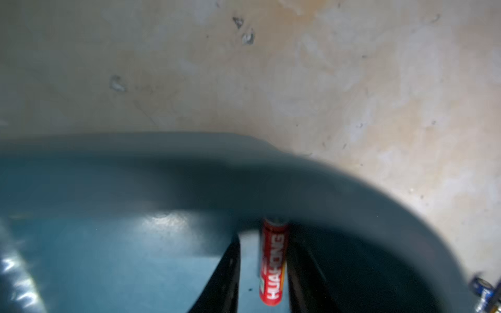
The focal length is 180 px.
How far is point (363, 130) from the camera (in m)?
0.090
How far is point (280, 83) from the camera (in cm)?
7.7
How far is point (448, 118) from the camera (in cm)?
9.5
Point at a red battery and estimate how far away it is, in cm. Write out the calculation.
Pixel: (272, 262)
Edges: (260, 262), (285, 263)
Size in the image = √((285 − 260)² + (263 − 262)²) = 25 px
True size ≈ 1.2 cm
Distance = focal length × true size / size in the image = 180 × 1.2 / 25 = 8.6 cm
